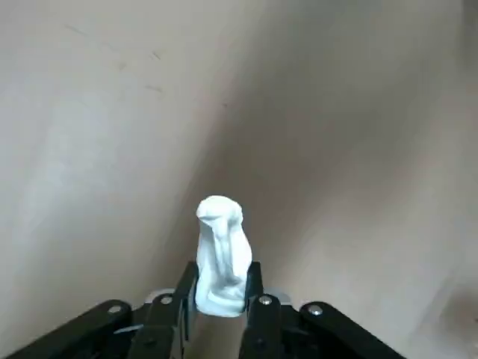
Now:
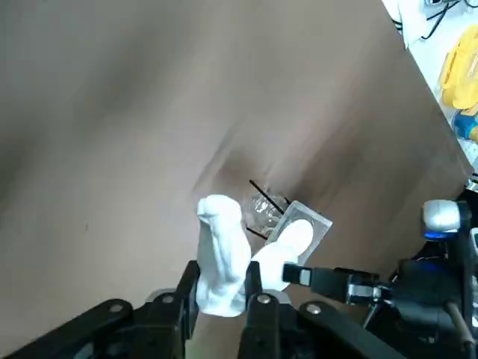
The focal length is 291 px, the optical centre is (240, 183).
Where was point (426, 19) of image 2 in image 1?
out of view
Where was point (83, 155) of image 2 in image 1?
hidden
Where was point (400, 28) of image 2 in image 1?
out of view
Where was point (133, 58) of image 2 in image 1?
[347, 221]
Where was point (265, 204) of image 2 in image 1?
out of view
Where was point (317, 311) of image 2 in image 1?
on the gripper
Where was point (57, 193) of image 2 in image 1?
hidden
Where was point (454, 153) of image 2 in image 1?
out of view
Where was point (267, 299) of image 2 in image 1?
on the gripper
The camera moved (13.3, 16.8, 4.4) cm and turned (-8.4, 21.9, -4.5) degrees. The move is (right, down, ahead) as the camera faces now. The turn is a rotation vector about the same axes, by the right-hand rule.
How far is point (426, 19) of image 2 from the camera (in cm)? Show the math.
In image 1: out of view, so can't triangulate
Estimated depth ~ 63.8 cm
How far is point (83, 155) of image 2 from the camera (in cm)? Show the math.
In image 1: hidden, so can't triangulate
Estimated depth ~ 41.2 cm
